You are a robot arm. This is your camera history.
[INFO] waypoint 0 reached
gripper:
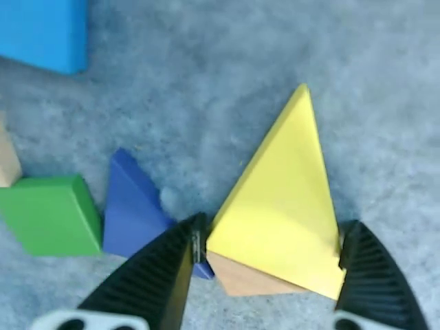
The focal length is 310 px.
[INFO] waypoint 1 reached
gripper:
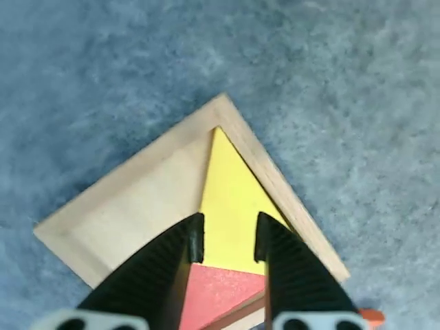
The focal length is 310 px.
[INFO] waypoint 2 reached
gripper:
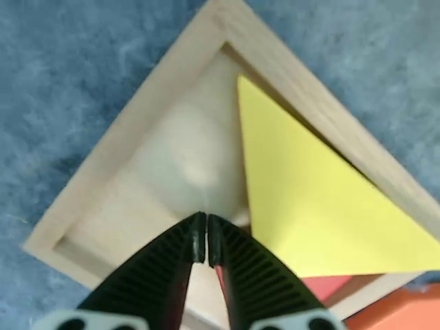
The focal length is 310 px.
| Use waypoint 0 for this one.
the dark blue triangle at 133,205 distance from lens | 0.112 m. |
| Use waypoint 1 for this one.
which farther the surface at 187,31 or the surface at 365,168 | The surface at 365,168. |
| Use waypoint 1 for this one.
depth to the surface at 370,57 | 0.137 m. |
